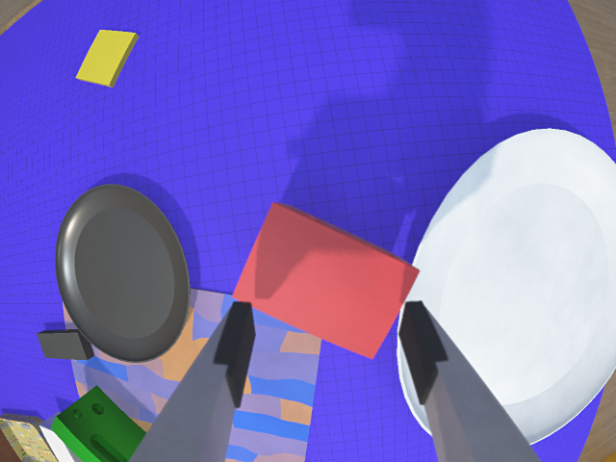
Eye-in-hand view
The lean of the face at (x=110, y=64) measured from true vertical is 90°.
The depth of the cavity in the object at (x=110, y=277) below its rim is 1.1 centimetres.
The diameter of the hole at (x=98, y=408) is 1.3 centimetres.
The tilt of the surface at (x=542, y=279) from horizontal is 0°.
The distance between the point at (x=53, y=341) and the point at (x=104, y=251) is 12.7 centimetres.
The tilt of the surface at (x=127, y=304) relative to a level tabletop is 0°.
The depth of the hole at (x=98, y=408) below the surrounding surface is 1.1 centimetres.
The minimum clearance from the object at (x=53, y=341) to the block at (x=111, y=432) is 3.4 centimetres.
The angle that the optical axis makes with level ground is 85°.
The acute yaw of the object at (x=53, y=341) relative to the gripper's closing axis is 12°.
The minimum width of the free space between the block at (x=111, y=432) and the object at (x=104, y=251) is 5.9 centimetres.
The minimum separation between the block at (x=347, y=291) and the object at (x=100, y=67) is 19.4 centimetres.
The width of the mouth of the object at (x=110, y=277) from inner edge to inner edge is 14.5 centimetres.
